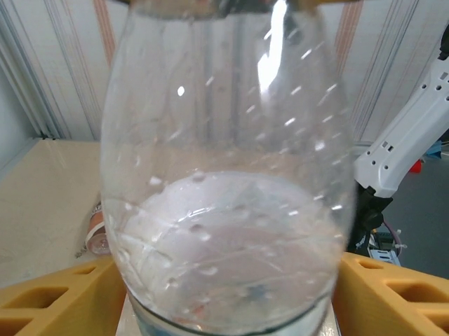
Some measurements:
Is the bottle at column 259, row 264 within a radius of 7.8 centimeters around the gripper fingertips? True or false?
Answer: True
